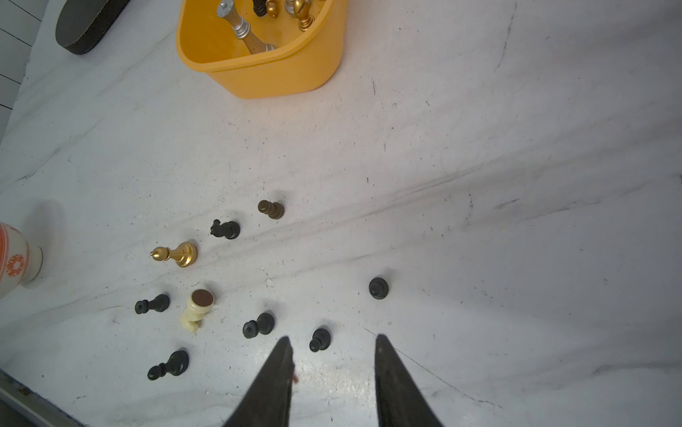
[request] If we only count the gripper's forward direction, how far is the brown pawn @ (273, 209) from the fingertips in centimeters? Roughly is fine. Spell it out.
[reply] fourteen centimetres
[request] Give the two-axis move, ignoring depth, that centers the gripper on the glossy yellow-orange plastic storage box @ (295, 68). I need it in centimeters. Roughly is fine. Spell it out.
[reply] left by three centimetres / up by ten centimetres
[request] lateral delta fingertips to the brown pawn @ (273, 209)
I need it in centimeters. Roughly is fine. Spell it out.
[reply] left by six centimetres
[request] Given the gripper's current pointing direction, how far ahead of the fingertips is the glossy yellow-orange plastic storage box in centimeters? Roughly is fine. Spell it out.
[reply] eighteen centimetres
